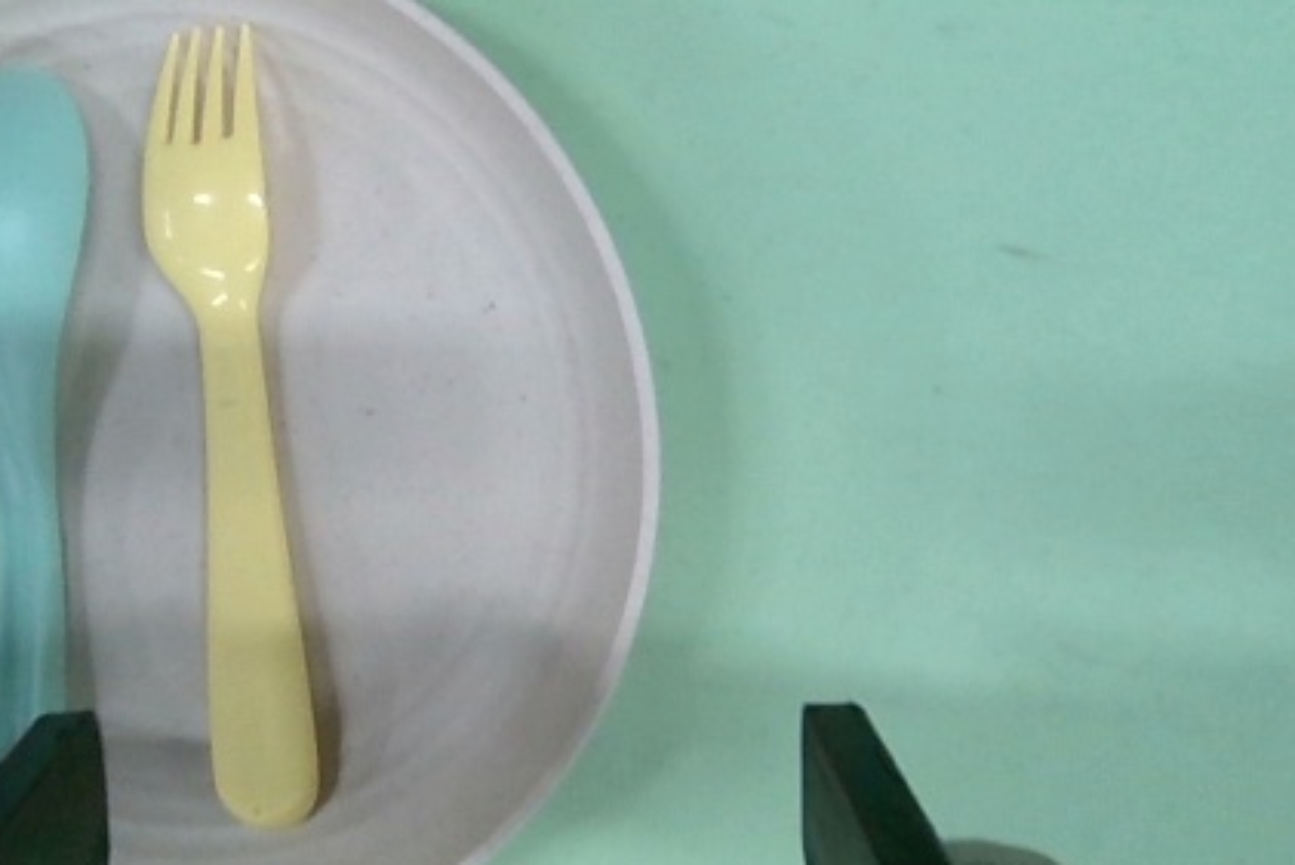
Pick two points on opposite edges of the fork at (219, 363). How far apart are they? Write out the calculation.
True size ≈ 15.6 cm
Edges: (190, 31), (261, 825)
Apparent size = √((261 - 190)² + (825 - 31)²) = 797 px
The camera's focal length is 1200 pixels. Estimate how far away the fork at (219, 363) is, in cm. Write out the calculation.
Distance from the camera = focal length · true size / apparent size = 1200 · 15.6 / 797 = 23.5 cm
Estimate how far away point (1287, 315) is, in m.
0.221
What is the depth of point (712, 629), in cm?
23.6
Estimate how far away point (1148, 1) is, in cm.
22.2
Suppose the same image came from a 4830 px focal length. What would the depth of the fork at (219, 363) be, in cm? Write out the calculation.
Distance from the camera = focal length · true size / apparent size = 4830 · 15.6 / 797 = 94.5 cm
